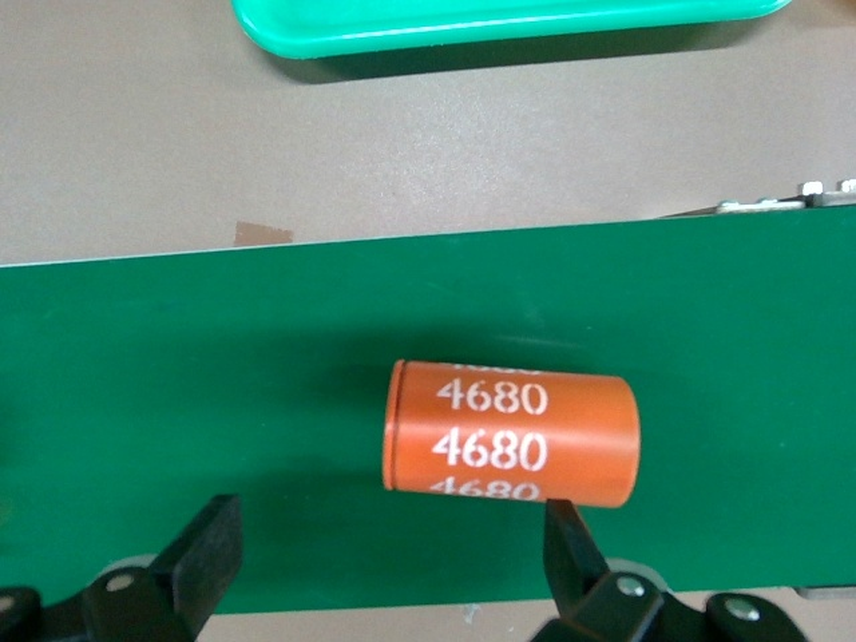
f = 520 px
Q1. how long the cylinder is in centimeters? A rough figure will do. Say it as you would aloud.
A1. Seven centimetres.

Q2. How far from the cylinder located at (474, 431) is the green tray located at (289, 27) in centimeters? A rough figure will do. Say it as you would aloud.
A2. Twenty centimetres.

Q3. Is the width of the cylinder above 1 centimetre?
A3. Yep.

